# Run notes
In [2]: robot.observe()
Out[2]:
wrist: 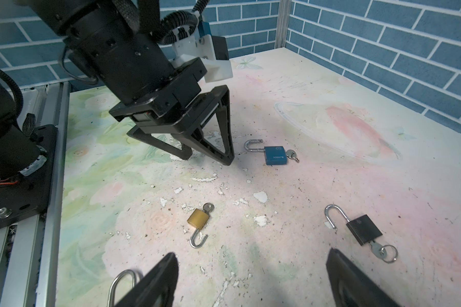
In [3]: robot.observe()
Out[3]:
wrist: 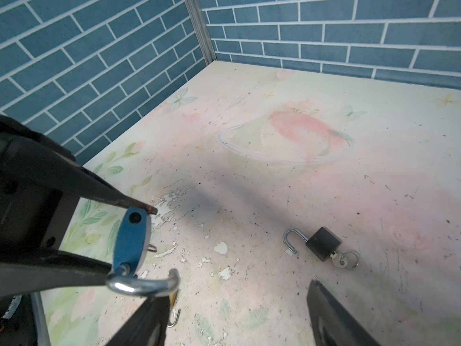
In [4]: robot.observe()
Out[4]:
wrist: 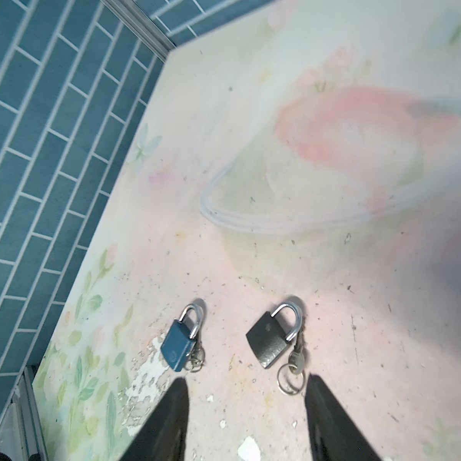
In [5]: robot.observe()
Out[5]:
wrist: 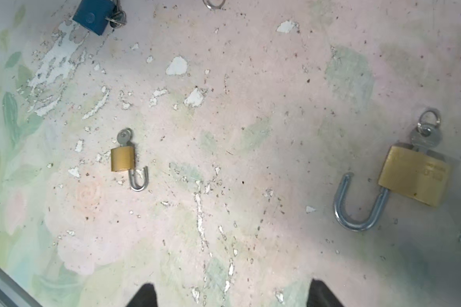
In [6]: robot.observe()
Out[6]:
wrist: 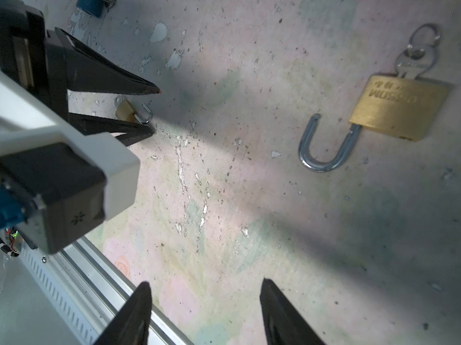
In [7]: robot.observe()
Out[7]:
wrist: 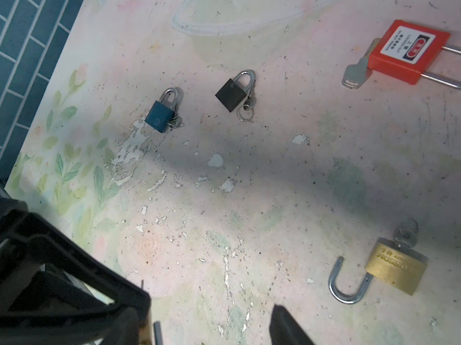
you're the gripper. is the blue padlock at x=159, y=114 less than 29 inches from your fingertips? yes
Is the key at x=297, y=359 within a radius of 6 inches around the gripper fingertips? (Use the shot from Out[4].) yes
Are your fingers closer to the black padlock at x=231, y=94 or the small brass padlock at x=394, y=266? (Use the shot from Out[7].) the small brass padlock
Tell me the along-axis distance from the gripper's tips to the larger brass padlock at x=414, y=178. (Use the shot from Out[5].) roughly 3.1 inches
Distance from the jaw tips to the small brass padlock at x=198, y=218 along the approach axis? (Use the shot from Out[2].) roughly 4.3 inches
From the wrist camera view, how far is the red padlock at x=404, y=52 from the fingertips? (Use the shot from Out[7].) roughly 10.8 inches
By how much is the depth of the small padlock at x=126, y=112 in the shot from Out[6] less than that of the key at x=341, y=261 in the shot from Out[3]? 1.2 inches
